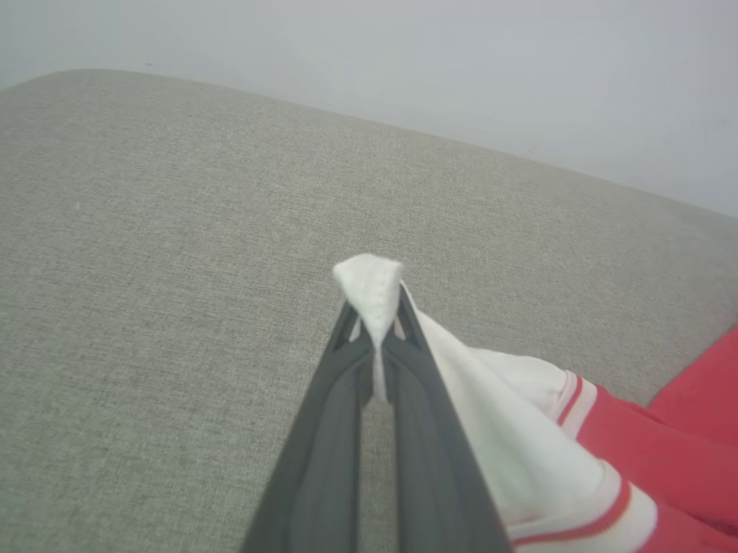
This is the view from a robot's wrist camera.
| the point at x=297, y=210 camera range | 276mm |
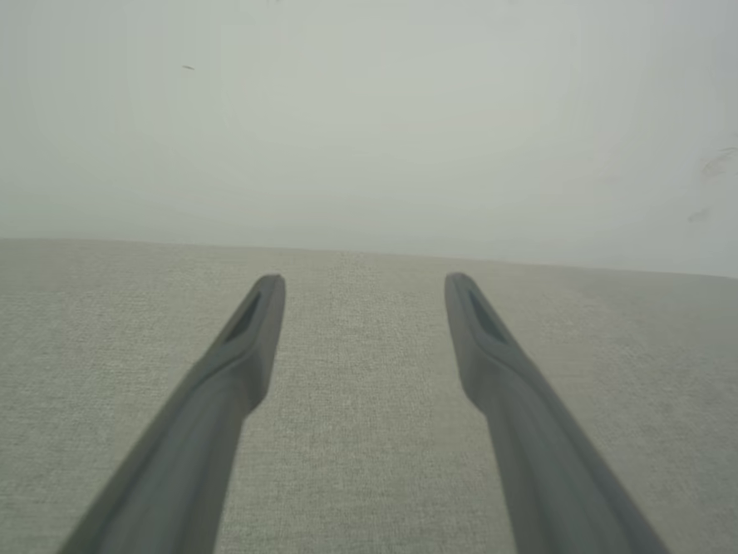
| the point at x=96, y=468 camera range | 219mm |
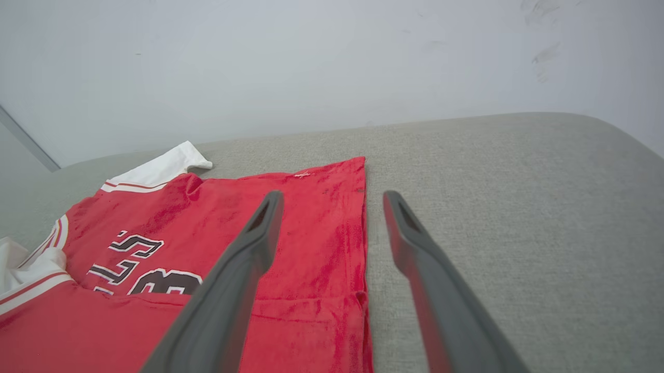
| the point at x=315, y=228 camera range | 245mm |
